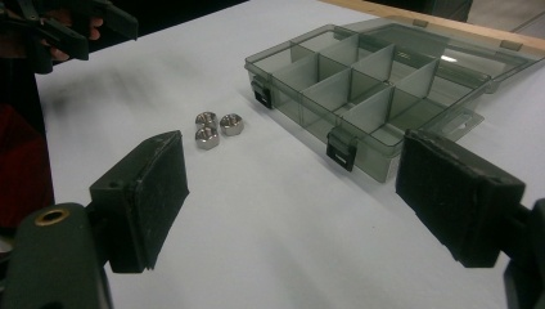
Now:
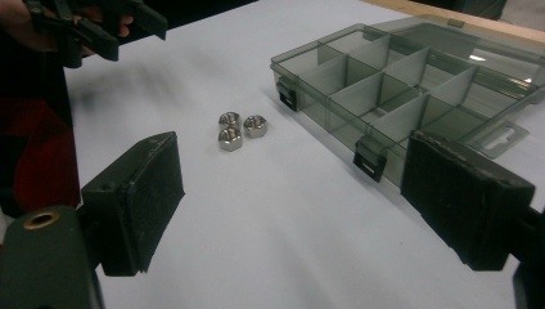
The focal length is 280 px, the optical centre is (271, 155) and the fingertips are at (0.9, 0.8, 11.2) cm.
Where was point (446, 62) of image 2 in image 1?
[412, 58]
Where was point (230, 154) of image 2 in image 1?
[207, 152]
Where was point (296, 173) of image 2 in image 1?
[272, 167]
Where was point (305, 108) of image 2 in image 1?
[280, 106]
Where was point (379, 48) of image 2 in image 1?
[349, 46]
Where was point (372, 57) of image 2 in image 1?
[342, 55]
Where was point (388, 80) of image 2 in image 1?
[357, 75]
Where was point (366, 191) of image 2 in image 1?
[340, 180]
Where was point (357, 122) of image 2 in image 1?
[331, 117]
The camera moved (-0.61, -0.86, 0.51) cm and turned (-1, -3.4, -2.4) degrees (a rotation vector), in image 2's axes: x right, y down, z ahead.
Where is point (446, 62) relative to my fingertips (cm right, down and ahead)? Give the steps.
In image 1: (412, 58)
Lens distortion: small
Without the rotation = (412, 58) rotated by (1, 3.4, 2.4) degrees = (439, 56)
Shift in x = 439 - 446 = -7 px, too small to triangulate
Depth by eye ≈ 26.6 cm
Right of the camera ≈ 16.8 cm
Down from the camera ≈ -8.9 cm
Offset = (right, down, depth) - fingertips = (16.8, -8.9, 26.6) - (0.9, 0.8, 11.2) = (15.9, -9.7, 15.4) cm
Between the fingers? no
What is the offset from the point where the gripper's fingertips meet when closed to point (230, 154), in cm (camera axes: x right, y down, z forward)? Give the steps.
In image 1: (207, 152)
Lens distortion: small
Without the rotation = (207, 152) rotated by (1, 3.4, 2.4) degrees = (225, 145)
Shift in y = 145 - 154 = -9 px, too small to triangulate
Depth by eye ≈ 26.6 cm
Right of the camera = (x - centre x) · depth / focal length = (230 - 271) · 26.6 / 280 = -3.9 cm
Down from the camera = (y - centre y) · depth / focal length = (154 - 155) · 26.6 / 280 = -0.1 cm
Offset = (right, down, depth) - fingertips = (-3.9, -0.1, 26.6) - (0.9, 0.8, 11.2) = (-4.8, -0.9, 15.4) cm
Between the fingers? no
